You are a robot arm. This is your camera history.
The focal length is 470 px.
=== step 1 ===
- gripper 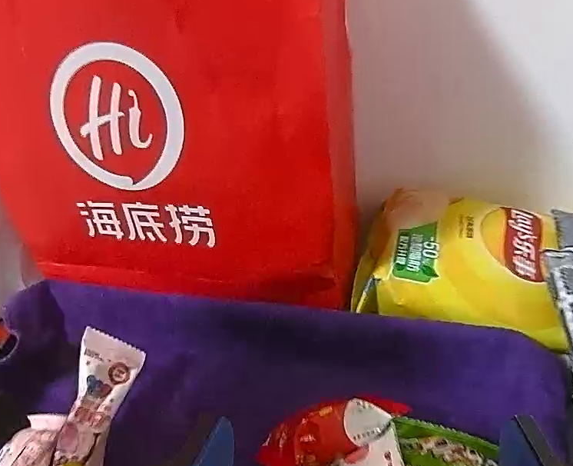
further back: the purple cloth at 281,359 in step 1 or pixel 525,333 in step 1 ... The purple cloth at 281,359 in step 1.
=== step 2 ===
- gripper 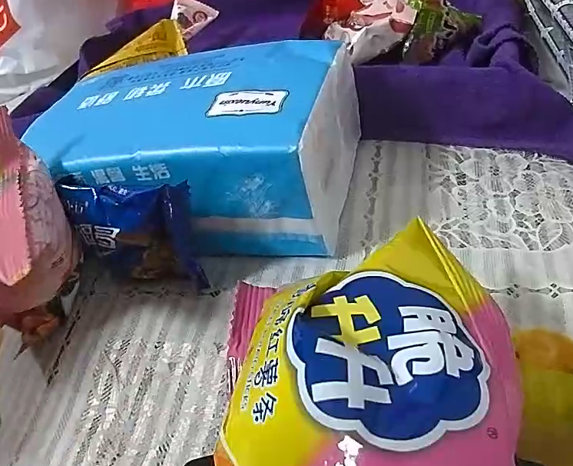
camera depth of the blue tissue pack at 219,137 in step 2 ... 0.152 metres.
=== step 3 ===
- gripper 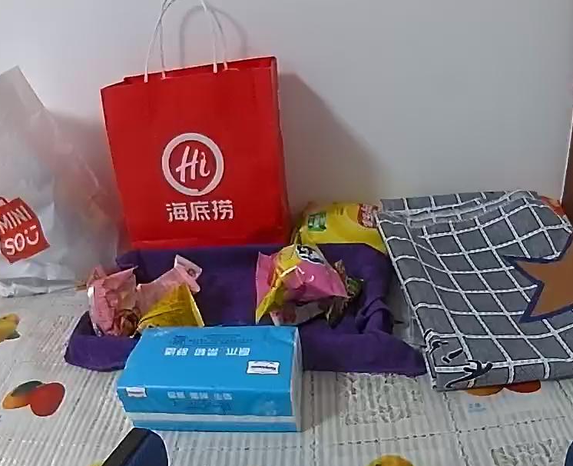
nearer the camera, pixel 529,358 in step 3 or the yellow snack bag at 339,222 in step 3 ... Pixel 529,358 in step 3.
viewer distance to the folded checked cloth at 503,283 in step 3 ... 0.516 metres.
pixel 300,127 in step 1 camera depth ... 0.203 metres.
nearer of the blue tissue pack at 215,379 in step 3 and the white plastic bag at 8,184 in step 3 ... The blue tissue pack.
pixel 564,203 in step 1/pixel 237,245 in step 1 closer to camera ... Pixel 237,245 in step 1.
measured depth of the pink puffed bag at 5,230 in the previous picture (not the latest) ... 0.143 metres.
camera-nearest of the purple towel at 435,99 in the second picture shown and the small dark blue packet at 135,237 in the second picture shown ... The small dark blue packet.
